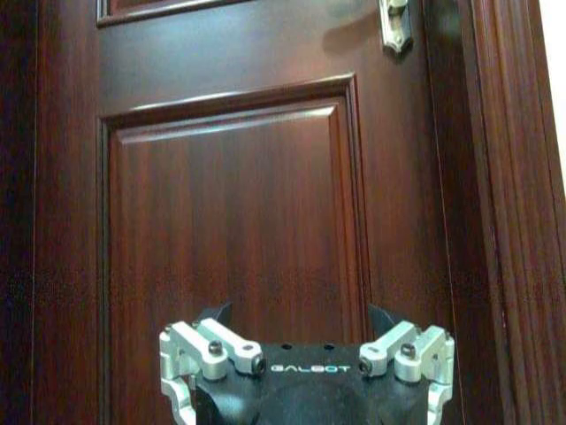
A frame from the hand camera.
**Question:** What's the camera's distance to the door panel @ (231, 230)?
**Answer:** around 46.6 cm

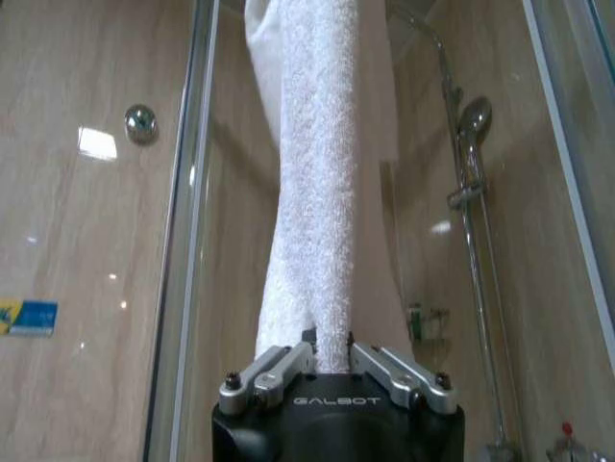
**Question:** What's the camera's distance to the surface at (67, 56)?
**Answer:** around 95.6 cm

